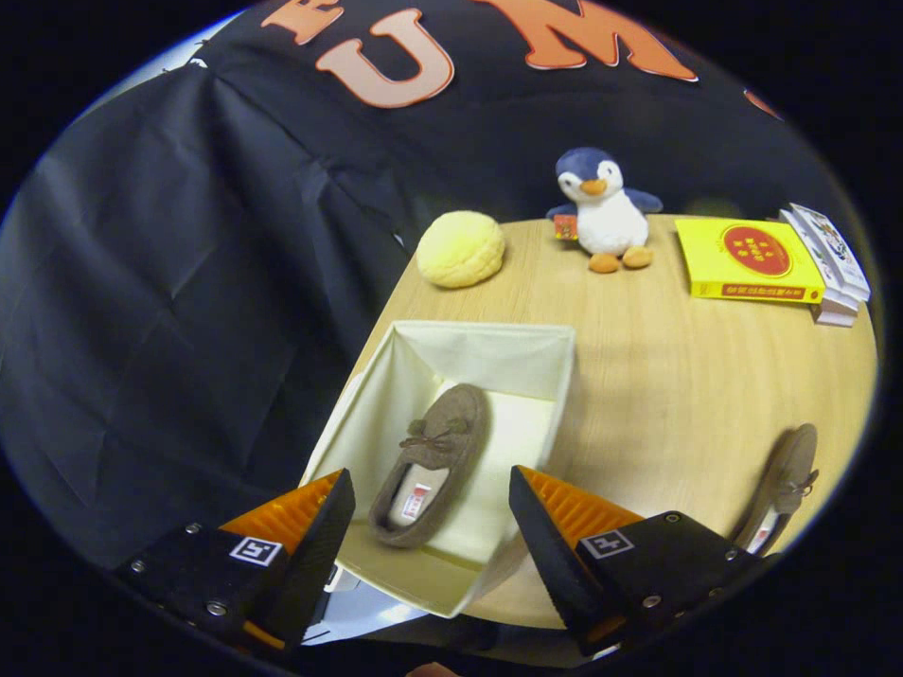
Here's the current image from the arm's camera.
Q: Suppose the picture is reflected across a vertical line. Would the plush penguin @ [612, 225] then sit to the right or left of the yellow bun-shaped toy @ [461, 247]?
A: left
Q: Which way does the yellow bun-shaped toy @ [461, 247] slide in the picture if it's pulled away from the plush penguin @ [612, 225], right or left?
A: left
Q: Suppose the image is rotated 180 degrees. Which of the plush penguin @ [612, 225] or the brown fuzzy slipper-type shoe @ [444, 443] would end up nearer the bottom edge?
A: the plush penguin
